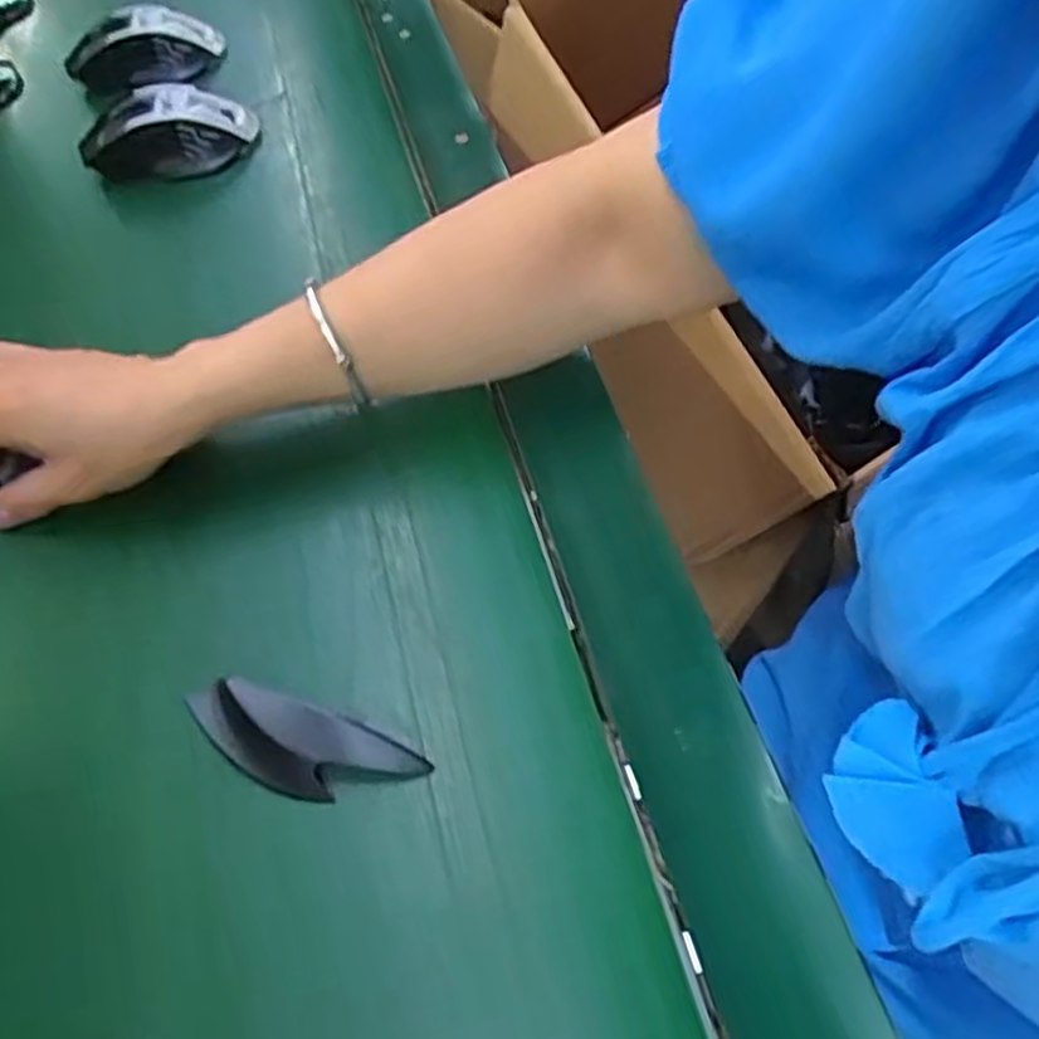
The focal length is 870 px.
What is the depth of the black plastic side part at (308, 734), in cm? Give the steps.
Endpoints: (188, 696), (414, 778)
Actual size ≈ 9.4 cm
Apparent size = √((414 - 188)² + (778 - 696)²) = 240 px
Depth = focal length · actual size / apparent size = 870 · 9.4 / 240 = 34.1 cm
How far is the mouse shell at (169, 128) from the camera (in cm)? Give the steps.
Endpoints: (80, 142), (262, 132)
Actual size ≈ 12.4 cm
Apparent size = √((262 - 80)² + (142 - 132)²) = 182 px
Depth = focal length · actual size / apparent size = 870 · 12.4 / 182 = 59.3 cm
